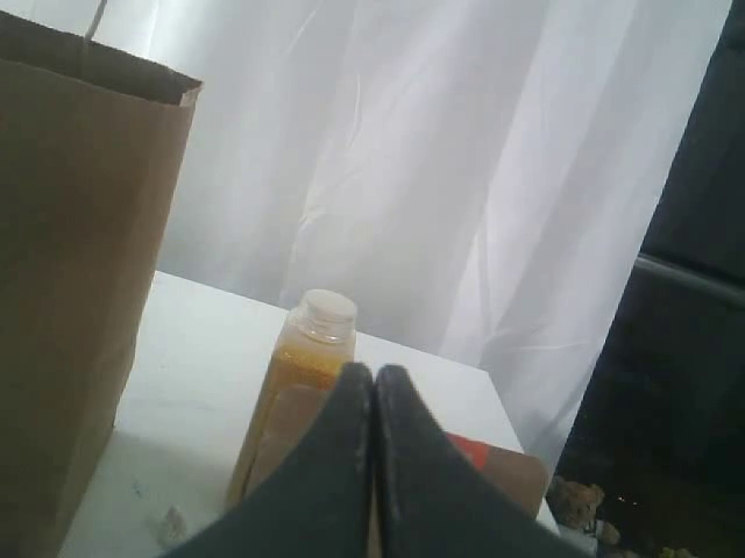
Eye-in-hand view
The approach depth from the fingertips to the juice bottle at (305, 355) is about twenty-two centimetres.
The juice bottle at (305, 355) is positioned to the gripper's left.
